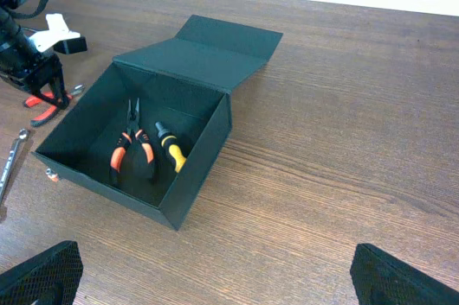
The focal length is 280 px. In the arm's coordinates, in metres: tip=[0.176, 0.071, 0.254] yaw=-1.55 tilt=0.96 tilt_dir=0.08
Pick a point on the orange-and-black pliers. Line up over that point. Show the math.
Orange-and-black pliers: at (134, 133)
Where the gripper would land: (236, 301)
Gap right in the image ~ -0.155 m
Gap up in the image ~ 0.238 m
Image right, in the arm's axes = (cos(yaw), sin(yaw)) = (cos(-1.55), sin(-1.55)) = (0.021, -1.000)
Image up, in the arm's axes = (-sin(yaw), cos(yaw)) = (1.000, 0.021)
Move = gap right * image right + gap up * image up = -0.155 * (0.021, -1.000) + 0.238 * (1.000, 0.021) = (0.235, 0.160) m
Goal = tip + move = (0.176, 0.071) + (0.235, 0.160) = (0.411, 0.231) m
Distance to move = sqrt(0.235**2 + 0.160**2) = 0.284 m
Already lined up (within 0.02 m)? 0.284 >= 0.02, so no
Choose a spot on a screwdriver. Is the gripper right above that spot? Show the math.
Screwdriver: at (167, 138)
Where the gripper would land: (236, 301)
Gap right in the image ~ -0.095 m
Gap up in the image ~ 0.213 m
Image right, in the arm's axes = (cos(yaw), sin(yaw)) = (cos(-1.55), sin(-1.55)) = (0.021, -1.000)
Image up, in the arm's axes = (-sin(yaw), cos(yaw)) = (1.000, 0.021)
Move = gap right * image right + gap up * image up = -0.095 * (0.021, -1.000) + 0.213 * (1.000, 0.021) = (0.211, 0.099) m
Goal = tip + move = (0.176, 0.071) + (0.211, 0.099) = (0.387, 0.170) m
Distance to move = sqrt(0.211**2 + 0.099**2) = 0.233 m
Lined up (within 0.02 m)? 0.233 >= 0.02, so no
